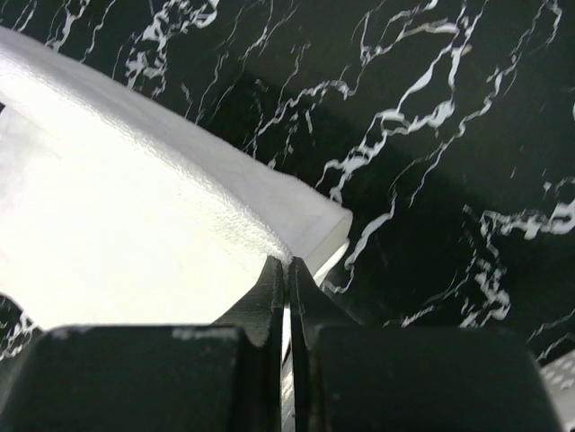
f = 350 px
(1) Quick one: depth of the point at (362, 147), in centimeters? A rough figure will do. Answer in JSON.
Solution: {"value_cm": 26}
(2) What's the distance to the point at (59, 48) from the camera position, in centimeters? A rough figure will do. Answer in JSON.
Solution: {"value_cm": 35}
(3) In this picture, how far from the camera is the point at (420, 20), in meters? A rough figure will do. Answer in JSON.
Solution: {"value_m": 0.26}
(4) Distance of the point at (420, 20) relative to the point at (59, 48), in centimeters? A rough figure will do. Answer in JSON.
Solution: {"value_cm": 34}
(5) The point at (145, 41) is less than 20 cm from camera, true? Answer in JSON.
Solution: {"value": false}
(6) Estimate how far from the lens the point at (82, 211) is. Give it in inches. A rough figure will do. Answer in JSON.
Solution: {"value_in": 12}
